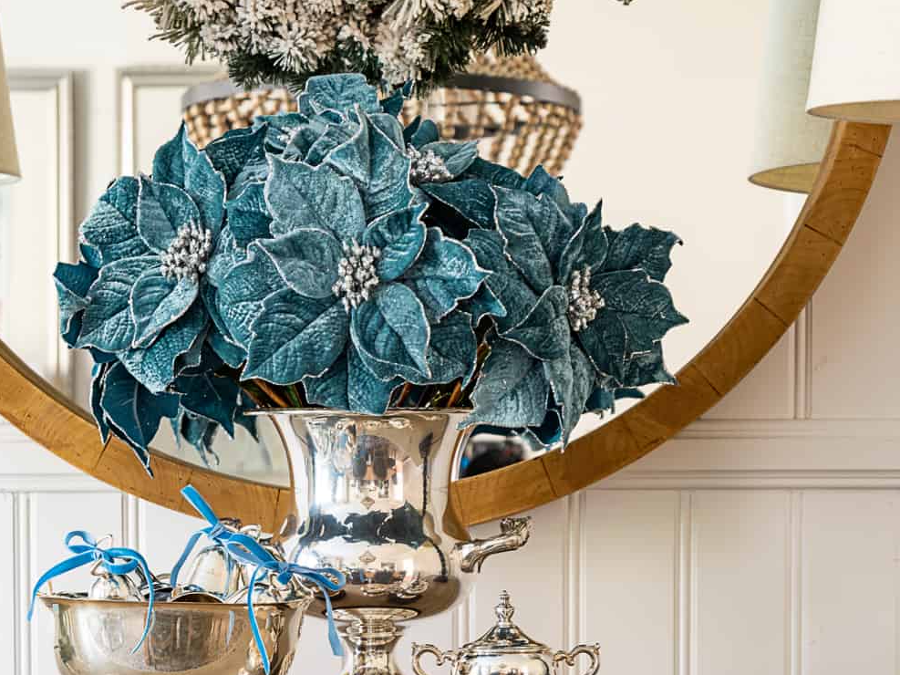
How far is the silver trophy urn from where the picture was taken? 1.98 meters
How far from the silver trophy urn at (x=378, y=530) is the silver footed bowl at (x=172, y=663)? 0.21 meters
